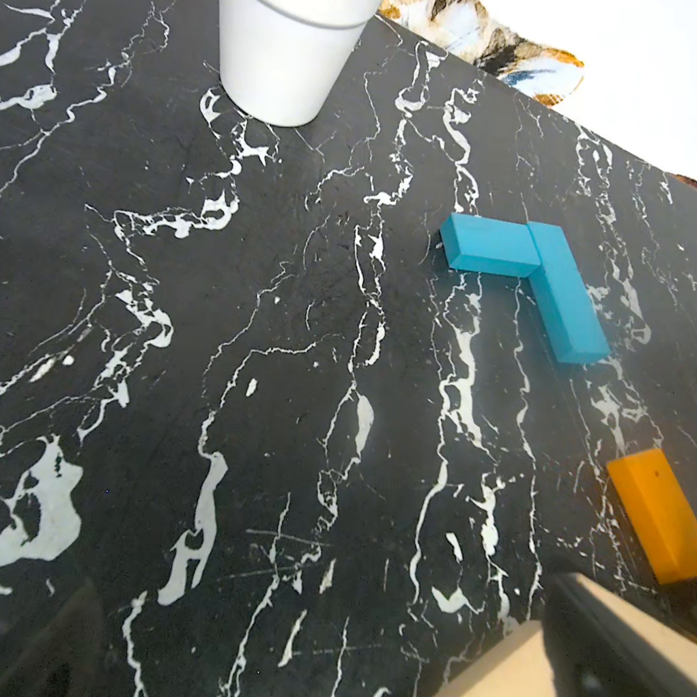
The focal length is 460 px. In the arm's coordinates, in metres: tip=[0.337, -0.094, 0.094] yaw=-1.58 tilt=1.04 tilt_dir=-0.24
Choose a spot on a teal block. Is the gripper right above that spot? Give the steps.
Teal block: at (575, 332)
Spot straight below the gripper: (239, 611)
Gap right in the image: about 0.178 m
Gap up in the image: about 0.131 m
Image right, in the arm's axes = (cos(yaw), sin(yaw)) = (cos(-1.58), sin(-1.58)) = (-0.009, -1.000)
Image up, in the arm's axes = (-sin(yaw), cos(yaw)) = (1.000, -0.009)
Move = gap right * image right + gap up * image up = 0.178 * (-0.009, -1.000) + 0.131 * (1.000, -0.009) = (0.129, -0.179) m
Goal = tip + move = (0.337, -0.094) + (0.129, -0.179) = (0.466, -0.273) m
Length of the move = sqrt(0.129^2 + (-0.179)^2) = 0.221 m
Lined up (within 0.02 m)? 0.221 >= 0.02, so no
